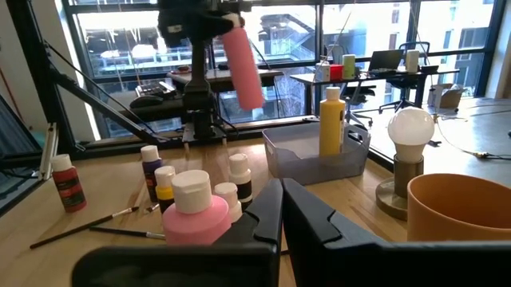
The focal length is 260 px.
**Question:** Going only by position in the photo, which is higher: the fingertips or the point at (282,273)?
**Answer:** The fingertips.

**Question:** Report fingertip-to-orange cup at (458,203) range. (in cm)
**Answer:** ~23.0 centimeters.

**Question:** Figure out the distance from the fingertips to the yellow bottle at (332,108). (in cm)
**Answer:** ~40.0 centimeters.

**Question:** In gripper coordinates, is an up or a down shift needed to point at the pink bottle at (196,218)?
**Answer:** Down.

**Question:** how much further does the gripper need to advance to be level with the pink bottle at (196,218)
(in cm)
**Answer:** ~5.6 centimeters.

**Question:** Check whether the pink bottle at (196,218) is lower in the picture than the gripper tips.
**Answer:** Yes.

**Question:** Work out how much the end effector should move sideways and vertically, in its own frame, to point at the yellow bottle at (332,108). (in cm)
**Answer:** 12.0 centimeters right, then 4.9 centimeters down.

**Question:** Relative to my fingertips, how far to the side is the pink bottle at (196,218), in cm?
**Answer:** 5.6 centimeters left.

